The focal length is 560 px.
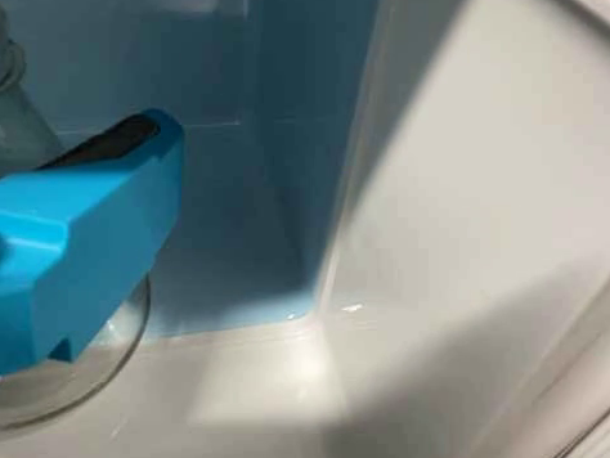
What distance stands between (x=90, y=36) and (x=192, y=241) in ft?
0.330

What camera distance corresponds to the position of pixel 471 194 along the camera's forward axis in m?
0.115

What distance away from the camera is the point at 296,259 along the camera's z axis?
24.3cm

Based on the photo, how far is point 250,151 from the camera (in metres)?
0.284

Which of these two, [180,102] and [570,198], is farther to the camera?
[180,102]

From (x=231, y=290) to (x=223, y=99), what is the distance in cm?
10.4

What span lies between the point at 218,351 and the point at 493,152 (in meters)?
0.141

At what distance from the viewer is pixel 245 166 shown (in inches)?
10.97

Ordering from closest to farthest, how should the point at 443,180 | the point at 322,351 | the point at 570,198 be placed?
the point at 570,198
the point at 443,180
the point at 322,351

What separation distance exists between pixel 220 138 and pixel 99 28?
78 millimetres

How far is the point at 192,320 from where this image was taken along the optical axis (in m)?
0.221

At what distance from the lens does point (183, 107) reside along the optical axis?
0.916 feet

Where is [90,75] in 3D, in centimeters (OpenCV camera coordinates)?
(-9.9, -7.1, 25.4)

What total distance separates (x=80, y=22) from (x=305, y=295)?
0.497ft

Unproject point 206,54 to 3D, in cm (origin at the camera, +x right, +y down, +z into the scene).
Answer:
(-4.7, -8.3, 26.1)

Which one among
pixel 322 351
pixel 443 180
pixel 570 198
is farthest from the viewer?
pixel 322 351

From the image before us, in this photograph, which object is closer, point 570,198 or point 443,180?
point 570,198

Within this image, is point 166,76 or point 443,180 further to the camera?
point 166,76

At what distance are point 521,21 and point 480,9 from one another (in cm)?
1.2

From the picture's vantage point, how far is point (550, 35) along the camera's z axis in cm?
8.9

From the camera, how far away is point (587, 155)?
0.086 meters

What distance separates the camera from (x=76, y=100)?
0.855ft

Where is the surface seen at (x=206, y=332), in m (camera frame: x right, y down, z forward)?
(-0.038, 0.040, 0.218)
